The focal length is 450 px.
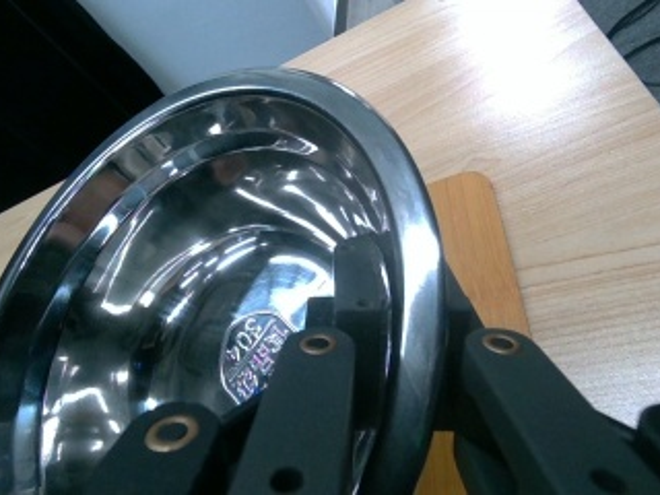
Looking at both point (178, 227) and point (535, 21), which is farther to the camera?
point (535, 21)

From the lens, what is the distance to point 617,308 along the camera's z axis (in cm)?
14.8

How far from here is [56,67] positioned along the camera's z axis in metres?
1.309

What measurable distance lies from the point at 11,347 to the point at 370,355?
0.140 metres

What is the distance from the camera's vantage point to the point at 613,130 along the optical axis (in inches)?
7.41

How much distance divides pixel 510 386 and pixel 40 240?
0.168 m

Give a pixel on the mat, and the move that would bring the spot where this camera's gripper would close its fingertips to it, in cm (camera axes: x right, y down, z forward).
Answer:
(475, 238), offset (5.0, -1.0, 7.9)

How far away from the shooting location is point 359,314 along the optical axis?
0.075 m

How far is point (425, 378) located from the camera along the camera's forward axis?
0.071 metres

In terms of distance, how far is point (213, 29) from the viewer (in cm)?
171.3

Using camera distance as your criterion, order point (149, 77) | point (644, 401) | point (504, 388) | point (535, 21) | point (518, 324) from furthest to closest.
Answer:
1. point (149, 77)
2. point (535, 21)
3. point (518, 324)
4. point (644, 401)
5. point (504, 388)

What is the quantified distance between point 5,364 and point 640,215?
0.229m

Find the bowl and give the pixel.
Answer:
(217,310)

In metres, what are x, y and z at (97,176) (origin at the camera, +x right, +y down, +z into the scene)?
(-0.084, -0.026, 0.164)

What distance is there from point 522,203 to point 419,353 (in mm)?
142

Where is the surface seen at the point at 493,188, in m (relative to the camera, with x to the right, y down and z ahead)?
(0.075, -0.027, 0.204)

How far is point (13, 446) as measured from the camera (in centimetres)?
13.7

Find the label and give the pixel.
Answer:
(252, 357)

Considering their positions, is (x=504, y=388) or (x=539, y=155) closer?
(x=504, y=388)

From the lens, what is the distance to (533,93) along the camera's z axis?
225 millimetres
